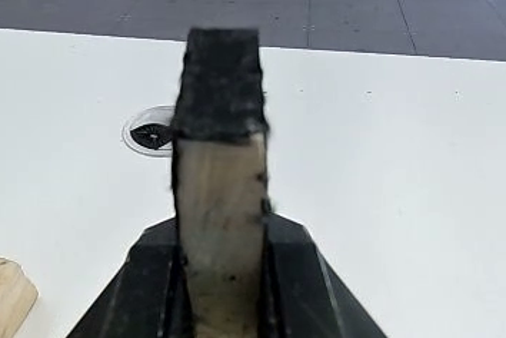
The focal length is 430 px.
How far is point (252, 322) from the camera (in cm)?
7.7
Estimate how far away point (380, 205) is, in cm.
23.4
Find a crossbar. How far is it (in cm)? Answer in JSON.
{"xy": [219, 202], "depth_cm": 6.4}
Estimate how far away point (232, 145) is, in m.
0.060
